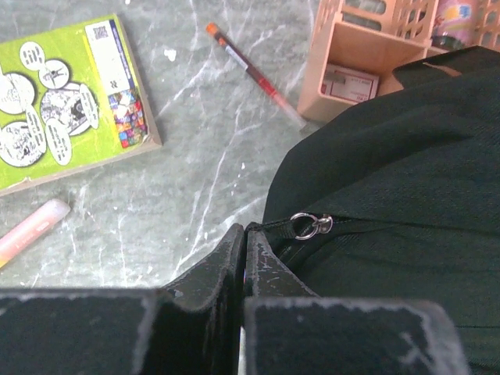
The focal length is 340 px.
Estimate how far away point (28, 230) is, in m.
0.32
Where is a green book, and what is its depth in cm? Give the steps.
Position in the image: (42, 115)
Endpoints: (16, 40), (51, 179)
Apparent span = sqrt((51 - 16)**2 + (179 - 40)**2) = 143 px
Real span ~ 13.1 cm
Depth = focal length * real span / apparent span = 340 * 13.1 / 143 = 31.1 cm
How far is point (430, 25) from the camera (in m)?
0.28
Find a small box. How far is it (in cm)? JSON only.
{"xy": [348, 83], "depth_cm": 34.8}
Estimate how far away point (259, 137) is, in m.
0.36
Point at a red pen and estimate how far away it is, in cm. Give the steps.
Position in the image: (212, 29)
Endpoints: (208, 24), (304, 126)
Apparent span = sqrt((304 - 208)**2 + (126 - 24)**2) = 140 px
Real span ~ 14.2 cm
Depth = focal length * real span / apparent span = 340 * 14.2 / 140 = 34.5 cm
